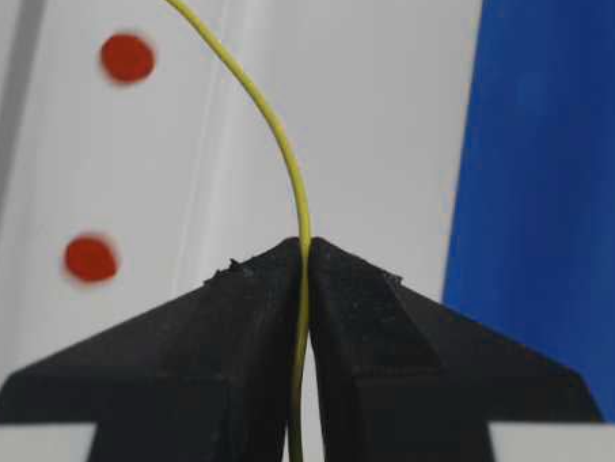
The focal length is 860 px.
[request] Judge whether the spot at pixel [531, 106] lies more than 20 centimetres away from the camera.
[a] Yes
[b] No
[reply] a
[request] Please determine how far apart the spot at pixel [401, 37] and the spot at pixel [64, 30] are.
[a] 11.2 centimetres
[b] 23.1 centimetres
[reply] a
[request] How much depth separates the spot at pixel [352, 283] from the spot at pixel [239, 180]?
[a] 64.0 centimetres
[b] 8.3 centimetres
[c] 32.4 centimetres
[d] 16.4 centimetres
[reply] d
[request] Work out whether the spot at pixel [374, 290] or the spot at pixel [401, 37] is the more distant one.
[a] the spot at pixel [374, 290]
[b] the spot at pixel [401, 37]
[reply] b
[request] depth of the spot at pixel [136, 91]
[a] 26.7 centimetres
[b] 18.5 centimetres
[c] 55.5 centimetres
[d] 38.5 centimetres
[reply] a
[request] Distance of the spot at pixel [64, 30] from the lens?
[a] 3.6 centimetres
[b] 13.7 centimetres
[c] 7.0 centimetres
[d] 26.7 centimetres
[reply] d
[request] Please estimate how far the spot at pixel [352, 283] lies from the spot at pixel [374, 290].
[reply] 0.5 centimetres
